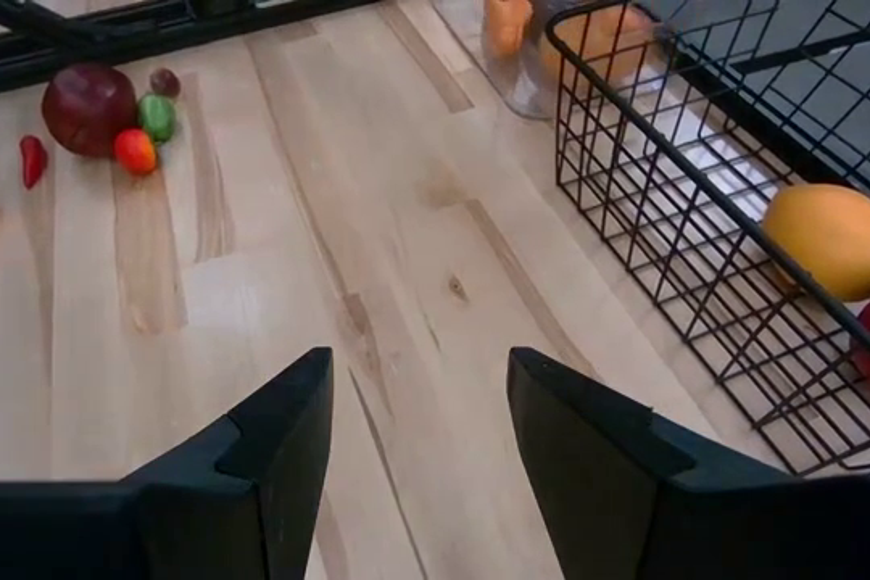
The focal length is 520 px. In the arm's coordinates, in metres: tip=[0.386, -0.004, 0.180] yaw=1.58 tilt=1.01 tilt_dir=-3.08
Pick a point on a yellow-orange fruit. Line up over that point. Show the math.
Yellow-orange fruit: at (825, 223)
Going straight down, the gripper lands at: (436, 549)
Gap right in the picture ≈ 0.231 m
Gap up in the picture ≈ 0.155 m
Picture right, in the arm's axes = (cos(yaw), sin(yaw)) = (cos(1.58), sin(1.58)) = (-0.009, 1.000)
Picture up, in the arm's axes = (-sin(yaw), cos(yaw)) = (-1.000, -0.009)
Move = gap right × picture right + gap up × picture up = 0.231 × (-0.009, 1.000) + 0.155 × (-1.000, -0.009) = (-0.157, 0.230) m
Target = tip + move = (0.386, -0.004) + (-0.157, 0.230) = (0.229, 0.226) m
Distance to move = √((-0.157)² + 0.230²) = 0.278 m
Lined up to begin with (within 0.02 m)? 0.278 ≥ 0.02, so no
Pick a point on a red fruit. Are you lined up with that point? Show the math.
Red fruit: at (91, 95)
Going straight down, the gripper lands at: (436, 549)
Gap right in the picture ≈ -0.246 m
Gap up in the picture ≈ 0.307 m
Picture right, in the arm's axes = (cos(yaw), sin(yaw)) = (cos(1.58), sin(1.58)) = (-0.009, 1.000)
Picture up, in the arm's axes = (-sin(yaw), cos(yaw)) = (-1.000, -0.009)
Move = gap right × picture right + gap up × picture up = -0.246 × (-0.009, 1.000) + 0.307 × (-1.000, -0.009) = (-0.305, -0.249) m
Target = tip + move = (0.386, -0.004) + (-0.305, -0.249) = (0.081, -0.253) m
Distance to move = √((-0.305)² + (-0.249)²) = 0.394 m
Lined up (within 0.02 m)? 0.394 ≥ 0.02, so no
